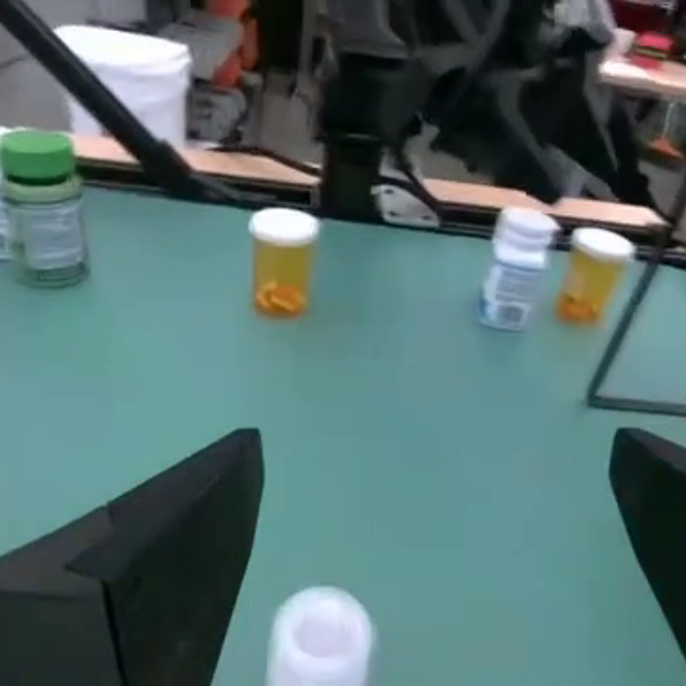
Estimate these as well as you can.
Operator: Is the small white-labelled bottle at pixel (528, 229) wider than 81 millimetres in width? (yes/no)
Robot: No
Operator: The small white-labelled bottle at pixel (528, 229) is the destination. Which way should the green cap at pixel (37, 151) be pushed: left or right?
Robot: Right
